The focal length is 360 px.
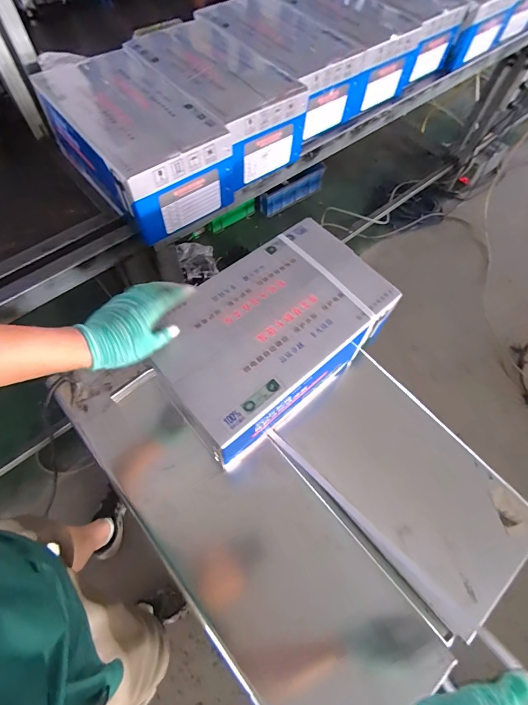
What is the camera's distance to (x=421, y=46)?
97.8 centimetres

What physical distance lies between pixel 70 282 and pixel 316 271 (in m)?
0.53

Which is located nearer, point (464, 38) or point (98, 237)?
point (98, 237)

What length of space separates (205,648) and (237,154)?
1.36 metres

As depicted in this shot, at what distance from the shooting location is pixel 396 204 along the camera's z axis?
1.74 metres

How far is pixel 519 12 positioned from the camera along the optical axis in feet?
3.78

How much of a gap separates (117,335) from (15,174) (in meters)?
0.72

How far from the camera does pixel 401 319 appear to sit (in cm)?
169.8

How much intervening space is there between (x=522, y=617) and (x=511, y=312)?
1.19 m

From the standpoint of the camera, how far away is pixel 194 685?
3.449 ft

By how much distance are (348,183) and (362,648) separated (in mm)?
1873

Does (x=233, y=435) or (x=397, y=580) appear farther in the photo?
(x=397, y=580)

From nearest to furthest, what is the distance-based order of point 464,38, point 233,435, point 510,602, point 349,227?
point 233,435 → point 464,38 → point 510,602 → point 349,227

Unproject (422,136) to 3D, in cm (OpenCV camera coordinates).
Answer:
(86.2, -117.4, 197.9)

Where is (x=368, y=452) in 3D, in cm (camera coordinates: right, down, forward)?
(19.0, 18.3, 66.4)

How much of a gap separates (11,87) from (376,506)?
1128mm

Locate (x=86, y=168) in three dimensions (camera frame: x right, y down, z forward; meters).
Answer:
(-0.392, -0.405, 0.802)

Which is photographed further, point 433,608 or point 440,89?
point 440,89

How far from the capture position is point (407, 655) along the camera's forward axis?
62.5cm

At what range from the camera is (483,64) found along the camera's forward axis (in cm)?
120.9

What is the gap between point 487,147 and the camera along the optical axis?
73.25 inches

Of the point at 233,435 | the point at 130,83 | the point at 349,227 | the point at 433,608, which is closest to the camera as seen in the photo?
the point at 233,435

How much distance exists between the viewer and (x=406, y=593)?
0.57 meters
